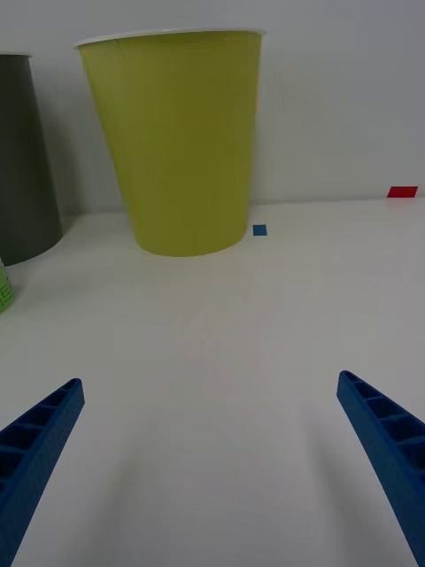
camera to the spot at pixel <359, 79> distance pls
Measure in meters. Tell me briefly. About 0.478 meters.
camera to the light green bin located at <177, 143> distance pls
Measure in meters. Tell me briefly. About 0.358 meters.
camera to the gray bin located at <25, 160> distance pls
Measure in meters. Tell me briefly. About 0.413 meters.
camera to the spot at pixel <288, 440> distance pls
Measure in meters. Tell me briefly. About 0.216 meters.
